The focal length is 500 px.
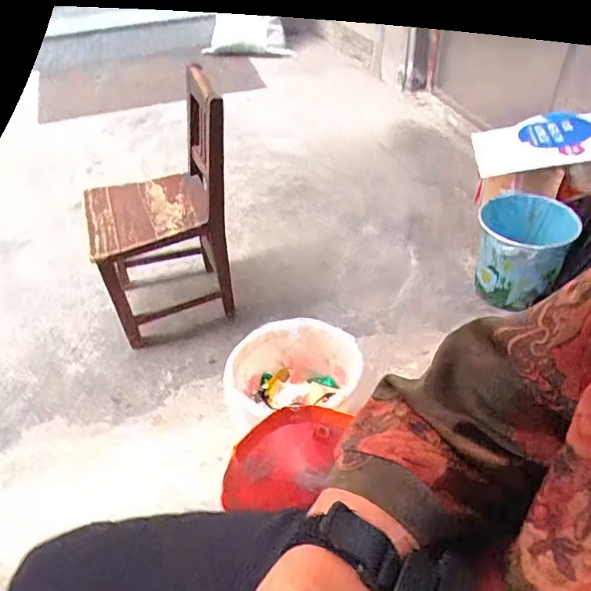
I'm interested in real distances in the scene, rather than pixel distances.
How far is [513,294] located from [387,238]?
1.150 ft

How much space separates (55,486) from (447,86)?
1.597 m

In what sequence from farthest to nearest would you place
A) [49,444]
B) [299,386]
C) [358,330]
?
1. [358,330]
2. [49,444]
3. [299,386]

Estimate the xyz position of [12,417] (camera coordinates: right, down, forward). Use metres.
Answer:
(-0.625, 0.268, 1.095)

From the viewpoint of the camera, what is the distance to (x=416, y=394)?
32.2cm

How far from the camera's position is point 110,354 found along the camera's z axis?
3.924ft

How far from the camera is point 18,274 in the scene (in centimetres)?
143.9

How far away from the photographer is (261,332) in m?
0.905

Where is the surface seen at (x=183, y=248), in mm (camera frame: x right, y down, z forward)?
(-313, -130, 1388)

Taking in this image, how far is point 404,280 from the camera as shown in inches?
51.09

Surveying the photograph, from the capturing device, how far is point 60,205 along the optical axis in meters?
1.675

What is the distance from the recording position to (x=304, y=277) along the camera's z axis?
1.301 meters

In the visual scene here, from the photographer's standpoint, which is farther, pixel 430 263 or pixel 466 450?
pixel 430 263

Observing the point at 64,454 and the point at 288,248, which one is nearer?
the point at 64,454

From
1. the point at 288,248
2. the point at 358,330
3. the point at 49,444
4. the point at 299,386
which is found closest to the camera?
the point at 299,386

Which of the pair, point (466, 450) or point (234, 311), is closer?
point (466, 450)

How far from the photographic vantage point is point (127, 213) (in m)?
1.136

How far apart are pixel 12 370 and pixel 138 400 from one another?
0.348 meters

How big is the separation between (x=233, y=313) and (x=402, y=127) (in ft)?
2.997

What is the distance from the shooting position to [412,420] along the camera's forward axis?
1.004 ft

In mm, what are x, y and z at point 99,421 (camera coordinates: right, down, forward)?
(-419, 270, 1062)

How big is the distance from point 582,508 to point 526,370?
75 millimetres

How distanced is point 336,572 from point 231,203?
1593mm
